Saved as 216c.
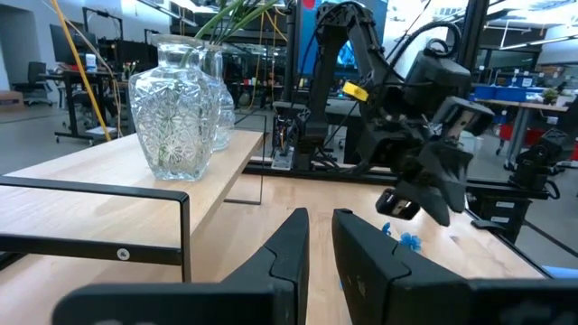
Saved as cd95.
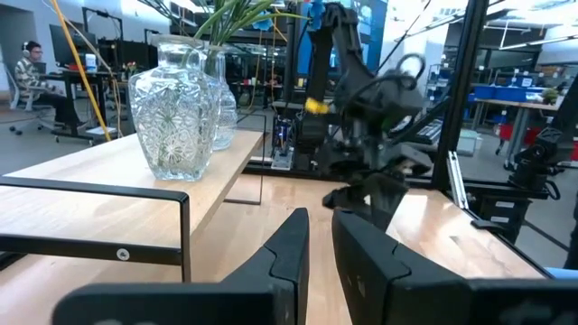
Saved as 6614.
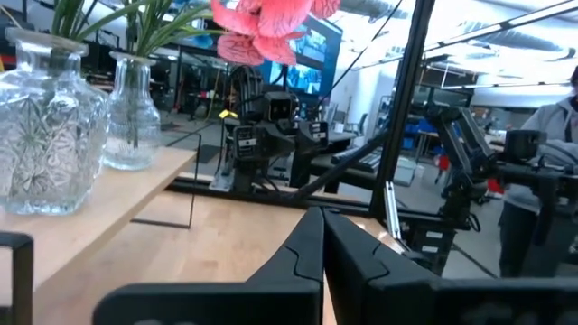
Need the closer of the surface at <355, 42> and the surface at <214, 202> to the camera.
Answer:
the surface at <214, 202>
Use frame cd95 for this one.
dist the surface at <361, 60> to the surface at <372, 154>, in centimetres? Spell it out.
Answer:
twenty-one centimetres
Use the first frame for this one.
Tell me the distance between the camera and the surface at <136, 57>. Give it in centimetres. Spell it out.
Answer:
four hundred twenty-four centimetres
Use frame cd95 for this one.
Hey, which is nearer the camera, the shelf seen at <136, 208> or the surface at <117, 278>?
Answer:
the shelf seen at <136, 208>
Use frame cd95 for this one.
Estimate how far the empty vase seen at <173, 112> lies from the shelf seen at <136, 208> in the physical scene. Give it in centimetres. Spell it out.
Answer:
eight centimetres
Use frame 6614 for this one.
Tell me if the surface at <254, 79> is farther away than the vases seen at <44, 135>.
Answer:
yes
